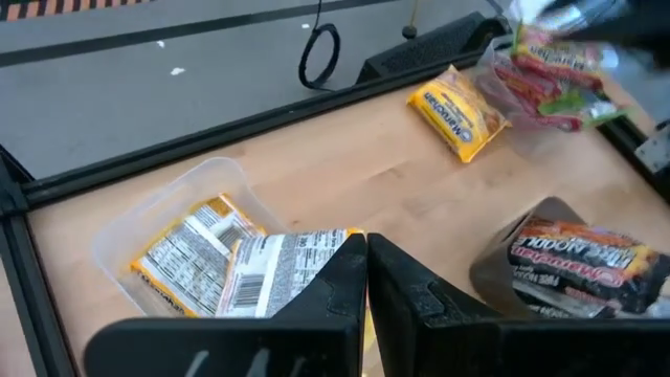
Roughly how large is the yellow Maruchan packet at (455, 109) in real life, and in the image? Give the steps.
Physical size ≈ 12.7 cm
Edge pixels: (430, 81), (487, 143)
Size in pixels = √((487 − 430)² + (143 − 81)²) = 84 px
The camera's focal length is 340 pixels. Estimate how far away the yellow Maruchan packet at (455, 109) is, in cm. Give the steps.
Distance = focal length × physical size / size in pixels = 340 × 12.7 / 84 = 51.4 cm
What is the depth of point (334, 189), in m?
0.430
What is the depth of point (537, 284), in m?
0.350
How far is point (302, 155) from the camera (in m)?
0.438
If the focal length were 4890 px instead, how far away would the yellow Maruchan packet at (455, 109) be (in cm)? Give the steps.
Distance = focal length × physical size / size in pixels = 4890 × 12.7 / 84 = 739.3 cm
